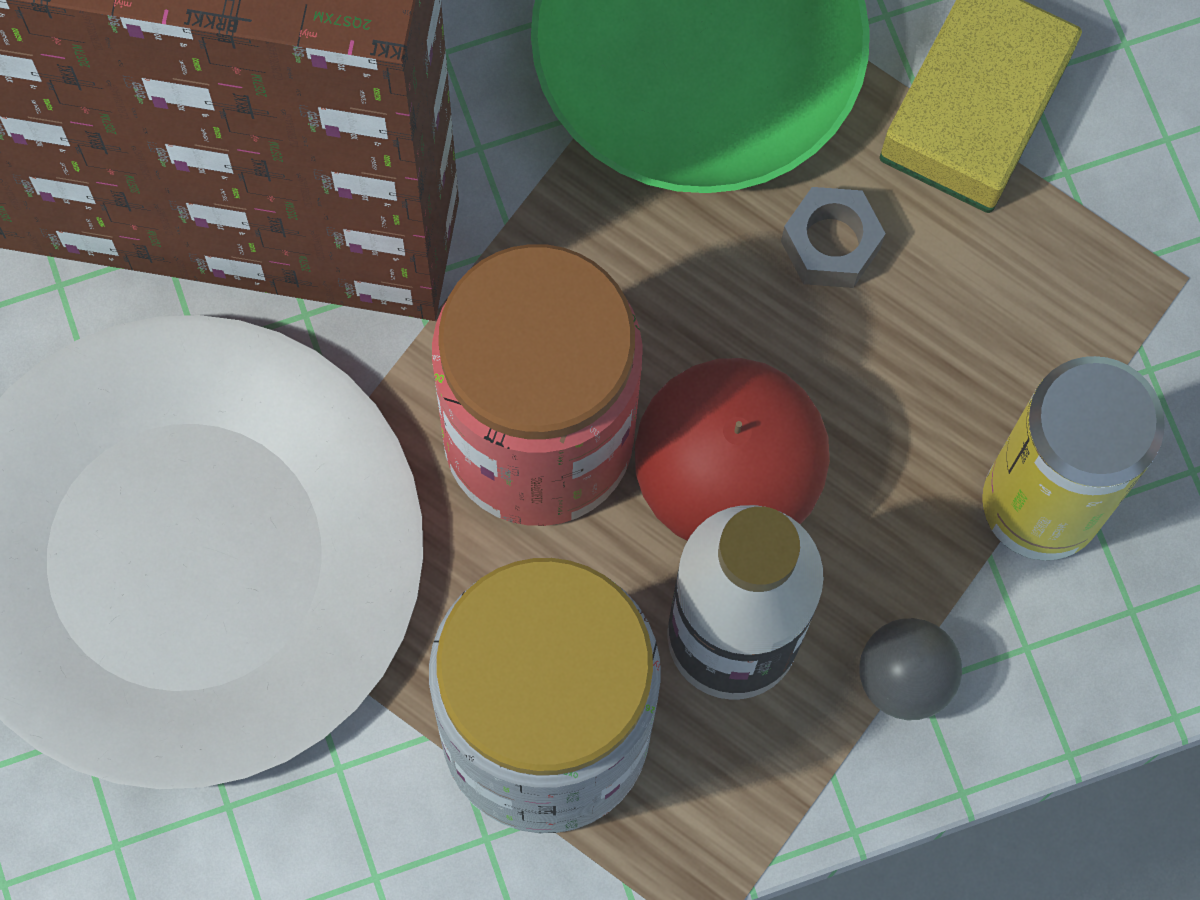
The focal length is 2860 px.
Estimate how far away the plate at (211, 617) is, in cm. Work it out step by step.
True size ≈ 20.3 cm
Edges: (211, 317), (211, 785)
Size in the image = 785 - 317 = 468 px
Depth = focal length · true size / size in the image = 2860 · 20.3 / 468 = 124.1 cm
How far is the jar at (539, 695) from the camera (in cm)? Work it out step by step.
True size ≈ 8.5 cm
Edges: (431, 695), (657, 695)
Size in the image = 657 - 431 = 226 px
Depth = focal length · true size / size in the image = 2860 · 8.5 / 226 = 107.6 cm
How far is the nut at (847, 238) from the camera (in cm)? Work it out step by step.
True size ≈ 4.3 cm
Edges: (783, 233), (882, 241)
Size in the image = √((882 - 783)² + (241 - 233)²) = 99 px
Depth = focal length · true size / size in the image = 2860 · 4.3 / 99 = 124.2 cm
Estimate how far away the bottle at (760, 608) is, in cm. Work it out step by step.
True size ≈ 5.4 cm
Edges: (676, 580), (808, 624)
Size in the image = √((808 - 676)² + (624 - 580)²) = 139 px
Depth = focal length · true size / size in the image = 2860 · 5.4 / 139 = 111.1 cm
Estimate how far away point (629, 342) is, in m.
1.107
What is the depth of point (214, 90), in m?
1.037
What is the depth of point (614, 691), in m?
1.063
